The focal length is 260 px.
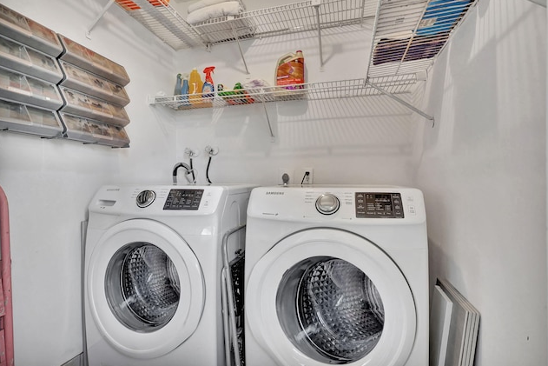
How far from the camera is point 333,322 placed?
1.19 m

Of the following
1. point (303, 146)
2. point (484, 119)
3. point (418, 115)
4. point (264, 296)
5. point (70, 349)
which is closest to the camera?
point (484, 119)

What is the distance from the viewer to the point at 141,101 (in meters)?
1.83

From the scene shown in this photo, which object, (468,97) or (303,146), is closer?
(468,97)

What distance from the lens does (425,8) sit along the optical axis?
0.95m

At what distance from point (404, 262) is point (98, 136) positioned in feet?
5.05

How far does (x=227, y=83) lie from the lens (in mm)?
2110

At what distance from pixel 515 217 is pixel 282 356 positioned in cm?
93

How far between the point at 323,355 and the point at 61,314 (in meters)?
1.25

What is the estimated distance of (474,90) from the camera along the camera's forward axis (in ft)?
3.06

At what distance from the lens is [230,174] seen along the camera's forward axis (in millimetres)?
2095

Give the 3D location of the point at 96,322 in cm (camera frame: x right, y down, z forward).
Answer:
(-84, 66, 126)

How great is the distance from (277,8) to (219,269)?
150cm

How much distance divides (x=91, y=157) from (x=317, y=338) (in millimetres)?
1472

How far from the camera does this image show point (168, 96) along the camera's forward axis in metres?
1.84

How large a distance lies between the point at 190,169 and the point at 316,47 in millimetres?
1293

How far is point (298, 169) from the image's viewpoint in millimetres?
1961

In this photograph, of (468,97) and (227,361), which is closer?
(468,97)

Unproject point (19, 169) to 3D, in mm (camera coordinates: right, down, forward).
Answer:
(-1079, -59, 1118)

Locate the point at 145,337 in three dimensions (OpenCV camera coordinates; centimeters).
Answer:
(-58, 70, 120)

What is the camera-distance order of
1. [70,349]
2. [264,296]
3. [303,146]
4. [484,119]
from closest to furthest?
[484,119] < [264,296] < [70,349] < [303,146]

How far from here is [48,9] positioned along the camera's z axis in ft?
4.02
